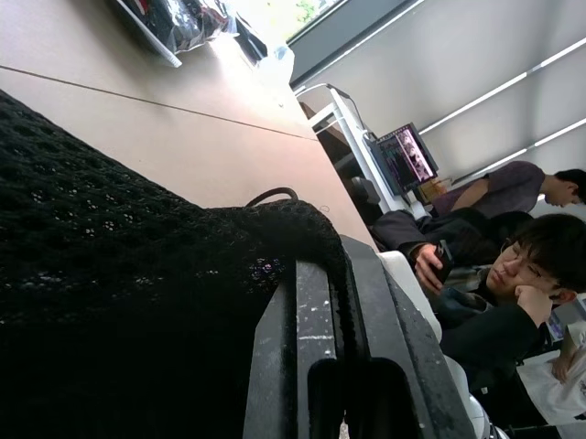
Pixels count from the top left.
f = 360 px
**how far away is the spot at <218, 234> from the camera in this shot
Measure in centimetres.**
9.2 cm

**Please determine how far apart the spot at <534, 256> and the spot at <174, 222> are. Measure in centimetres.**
97.5 cm

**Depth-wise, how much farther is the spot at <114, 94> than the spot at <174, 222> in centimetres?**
16.7 cm

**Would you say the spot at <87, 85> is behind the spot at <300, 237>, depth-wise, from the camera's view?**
Yes

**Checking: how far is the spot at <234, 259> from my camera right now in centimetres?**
9.0 cm

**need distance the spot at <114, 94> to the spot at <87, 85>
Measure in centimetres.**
2.3 cm

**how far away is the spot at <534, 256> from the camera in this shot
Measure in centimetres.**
85.3 cm

